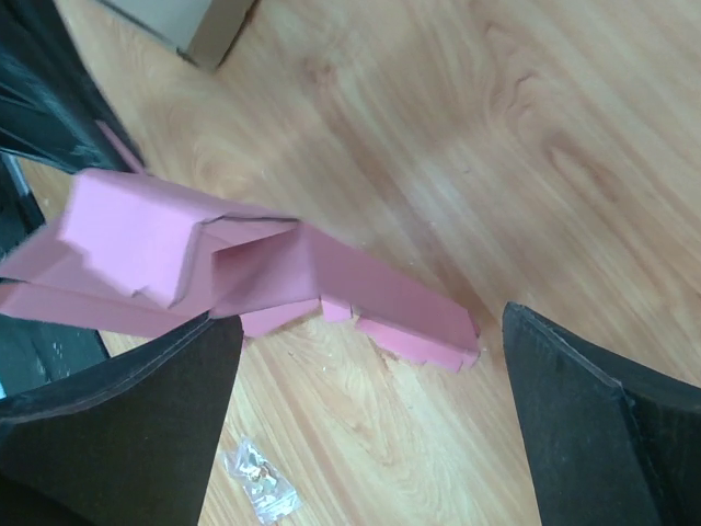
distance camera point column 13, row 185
Approximately 44.0 centimetres
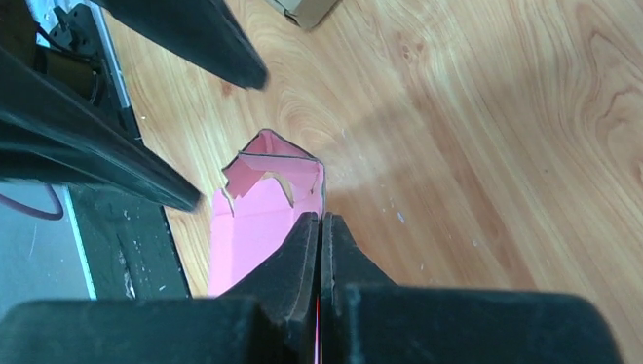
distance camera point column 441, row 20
Approximately 29.9 centimetres
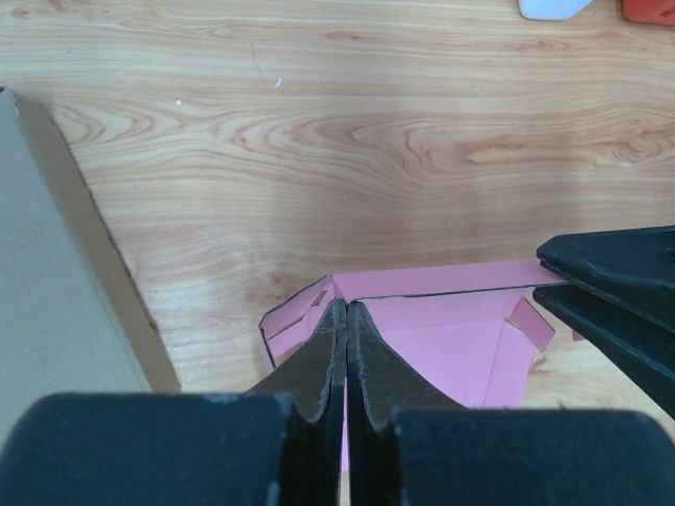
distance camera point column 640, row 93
Approximately 35.2 centimetres
